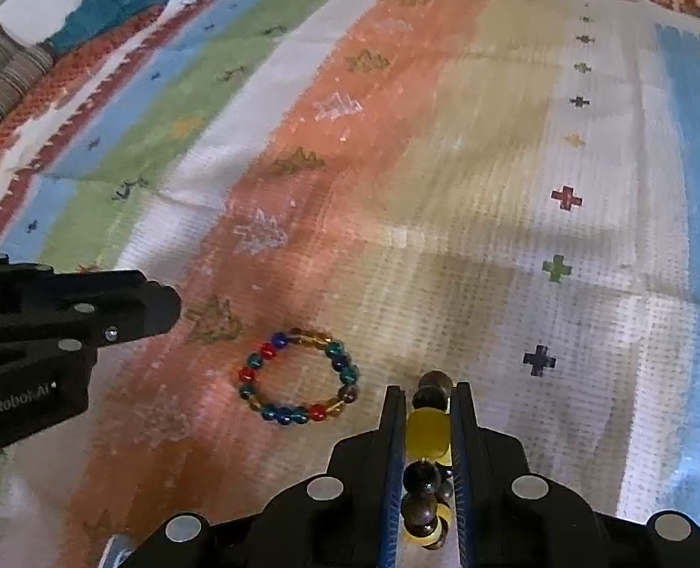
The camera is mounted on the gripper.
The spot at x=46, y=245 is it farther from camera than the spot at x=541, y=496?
Yes.
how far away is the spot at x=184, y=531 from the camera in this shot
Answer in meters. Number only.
0.064
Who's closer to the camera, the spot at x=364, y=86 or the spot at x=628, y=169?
spot at x=628, y=169
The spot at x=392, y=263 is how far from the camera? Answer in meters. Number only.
0.268
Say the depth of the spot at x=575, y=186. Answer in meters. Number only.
0.267
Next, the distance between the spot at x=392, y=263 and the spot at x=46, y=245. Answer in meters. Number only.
0.320
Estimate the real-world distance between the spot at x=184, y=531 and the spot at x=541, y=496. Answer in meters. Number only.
0.060
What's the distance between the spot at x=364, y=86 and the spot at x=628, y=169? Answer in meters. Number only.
0.225
